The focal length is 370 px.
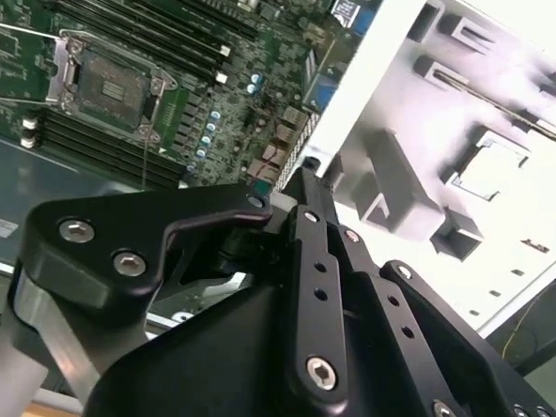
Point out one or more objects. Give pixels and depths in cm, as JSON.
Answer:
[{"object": "empty socket", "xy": [110, 80], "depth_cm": 32.7}]

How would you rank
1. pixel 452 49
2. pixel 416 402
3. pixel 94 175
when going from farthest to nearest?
1. pixel 94 175
2. pixel 452 49
3. pixel 416 402

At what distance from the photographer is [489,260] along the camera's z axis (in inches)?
17.22

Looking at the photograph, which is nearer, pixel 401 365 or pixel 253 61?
pixel 401 365

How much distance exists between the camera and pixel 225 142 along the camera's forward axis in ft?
1.173

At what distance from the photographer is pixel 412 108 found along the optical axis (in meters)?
0.340

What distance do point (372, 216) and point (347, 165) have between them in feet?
0.187

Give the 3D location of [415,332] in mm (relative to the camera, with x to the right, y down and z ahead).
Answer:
(32, 28, 84)

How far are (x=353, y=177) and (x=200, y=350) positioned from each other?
33.4 centimetres

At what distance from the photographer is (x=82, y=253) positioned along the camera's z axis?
0.068m

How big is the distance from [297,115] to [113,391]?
0.293 metres

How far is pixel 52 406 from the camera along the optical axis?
37.30 inches

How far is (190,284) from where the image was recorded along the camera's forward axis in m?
0.104

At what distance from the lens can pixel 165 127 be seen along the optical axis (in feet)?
1.154

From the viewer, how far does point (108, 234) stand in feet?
0.246

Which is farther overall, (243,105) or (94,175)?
(94,175)

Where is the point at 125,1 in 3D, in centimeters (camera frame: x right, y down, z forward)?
(-12.2, -16.6, 29.6)

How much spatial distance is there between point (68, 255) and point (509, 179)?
16.26 inches
